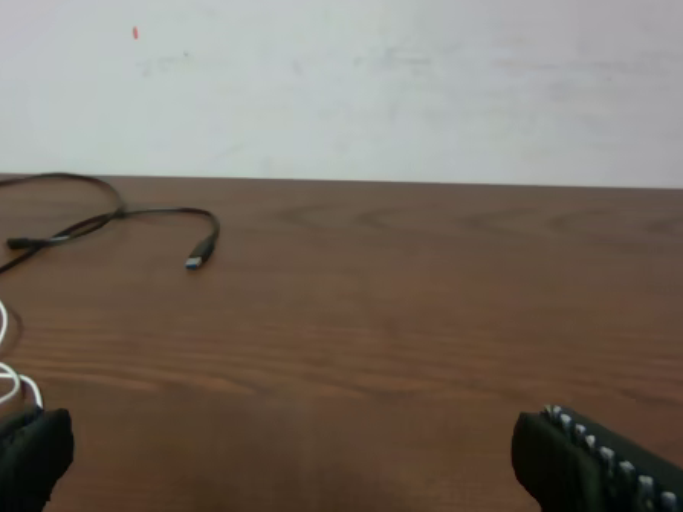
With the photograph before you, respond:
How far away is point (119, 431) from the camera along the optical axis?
0.28 meters

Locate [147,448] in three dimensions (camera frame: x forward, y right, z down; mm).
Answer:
(274, -111, 110)

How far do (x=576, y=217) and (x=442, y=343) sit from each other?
11.22 inches

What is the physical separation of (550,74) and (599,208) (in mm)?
160

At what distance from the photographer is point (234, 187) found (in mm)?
586

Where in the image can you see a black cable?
(28, 242)

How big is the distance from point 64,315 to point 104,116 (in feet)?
0.96

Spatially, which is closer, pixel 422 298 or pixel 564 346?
pixel 564 346

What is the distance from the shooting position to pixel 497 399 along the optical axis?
32.9 cm

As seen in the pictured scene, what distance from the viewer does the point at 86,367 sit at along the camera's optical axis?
323mm

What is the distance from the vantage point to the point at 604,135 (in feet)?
1.99

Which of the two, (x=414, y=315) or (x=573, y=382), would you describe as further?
(x=414, y=315)

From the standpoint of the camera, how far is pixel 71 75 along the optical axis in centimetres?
53.8

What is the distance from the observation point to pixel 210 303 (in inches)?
15.50

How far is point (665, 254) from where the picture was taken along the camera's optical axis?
1.661 feet

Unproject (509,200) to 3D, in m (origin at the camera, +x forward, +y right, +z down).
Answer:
(0.590, 0.192, -0.063)

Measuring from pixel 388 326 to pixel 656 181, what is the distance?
45.3 cm

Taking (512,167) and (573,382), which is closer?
(573,382)
